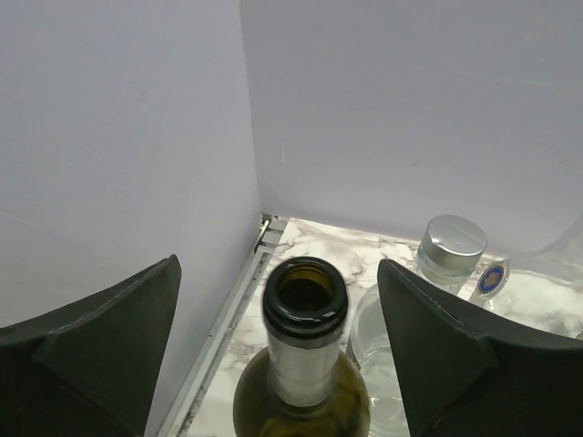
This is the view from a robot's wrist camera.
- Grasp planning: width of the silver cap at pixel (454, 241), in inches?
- The silver cap at pixel (454, 241): about 1.3 in.
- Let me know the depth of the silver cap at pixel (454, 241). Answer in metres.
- It's roughly 0.197 m from the lens.
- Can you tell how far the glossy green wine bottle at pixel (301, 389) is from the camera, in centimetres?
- Its depth is about 13.8 cm.
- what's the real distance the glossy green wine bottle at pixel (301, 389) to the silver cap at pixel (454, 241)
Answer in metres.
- Roughly 0.118 m.
